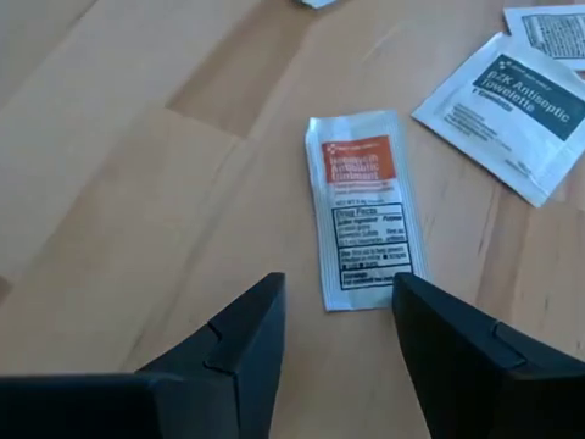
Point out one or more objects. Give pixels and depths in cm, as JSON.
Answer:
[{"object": "grey-printed packet", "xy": [519, 111], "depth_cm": 13.3}]

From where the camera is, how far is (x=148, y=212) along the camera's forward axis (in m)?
0.130

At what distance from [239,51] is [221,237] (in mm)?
70

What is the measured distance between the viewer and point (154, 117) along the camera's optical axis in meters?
0.134

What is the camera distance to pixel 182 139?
13.0cm

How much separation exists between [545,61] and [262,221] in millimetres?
120

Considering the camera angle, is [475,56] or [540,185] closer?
[540,185]

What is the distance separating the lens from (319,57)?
0.142 meters

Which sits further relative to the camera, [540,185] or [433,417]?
[540,185]

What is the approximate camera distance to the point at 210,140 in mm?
129

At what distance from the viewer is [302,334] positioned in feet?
0.370

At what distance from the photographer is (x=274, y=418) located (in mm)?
105

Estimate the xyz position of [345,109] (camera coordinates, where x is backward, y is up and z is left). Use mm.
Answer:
(-134, 38, -18)

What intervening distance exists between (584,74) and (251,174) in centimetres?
12.7

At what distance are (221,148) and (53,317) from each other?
7.2 centimetres

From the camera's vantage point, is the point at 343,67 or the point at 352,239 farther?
the point at 343,67

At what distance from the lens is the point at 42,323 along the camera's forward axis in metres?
0.119

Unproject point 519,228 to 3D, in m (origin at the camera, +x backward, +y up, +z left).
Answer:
(-0.118, -0.003, -0.070)
